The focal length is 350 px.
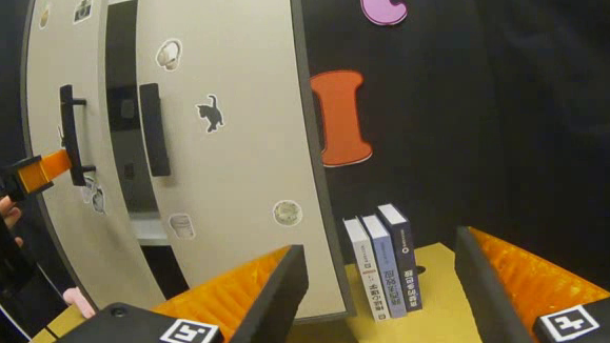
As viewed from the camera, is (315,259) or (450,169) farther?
(450,169)

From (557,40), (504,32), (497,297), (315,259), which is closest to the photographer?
(497,297)

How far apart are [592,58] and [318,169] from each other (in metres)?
0.826

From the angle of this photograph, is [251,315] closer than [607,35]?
Yes

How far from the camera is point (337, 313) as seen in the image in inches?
22.69

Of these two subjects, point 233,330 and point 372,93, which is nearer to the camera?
point 233,330

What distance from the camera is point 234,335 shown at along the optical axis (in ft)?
0.297

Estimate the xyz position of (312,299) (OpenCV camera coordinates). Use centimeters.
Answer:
(0.3, 25.9, 56.0)

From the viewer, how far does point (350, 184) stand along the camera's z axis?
1.046 metres

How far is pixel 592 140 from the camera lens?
693mm

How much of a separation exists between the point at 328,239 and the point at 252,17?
40.7 cm

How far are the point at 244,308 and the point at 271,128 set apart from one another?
1.309 feet

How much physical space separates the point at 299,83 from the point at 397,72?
633 mm

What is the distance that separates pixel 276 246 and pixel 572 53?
37.42 inches

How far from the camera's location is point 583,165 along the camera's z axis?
29.23 inches

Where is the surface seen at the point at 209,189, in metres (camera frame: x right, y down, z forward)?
(-0.144, 0.036, 0.495)

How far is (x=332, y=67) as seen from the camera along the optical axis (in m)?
0.986

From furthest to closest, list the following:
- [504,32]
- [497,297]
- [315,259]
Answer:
[504,32] > [315,259] > [497,297]

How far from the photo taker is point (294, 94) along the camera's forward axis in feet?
1.571

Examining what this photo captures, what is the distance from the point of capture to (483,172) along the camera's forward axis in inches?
41.11

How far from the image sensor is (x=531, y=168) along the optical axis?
93.4 cm

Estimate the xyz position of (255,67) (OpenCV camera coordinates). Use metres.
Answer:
(-0.076, -0.168, 0.468)

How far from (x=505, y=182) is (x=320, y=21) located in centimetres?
90.8
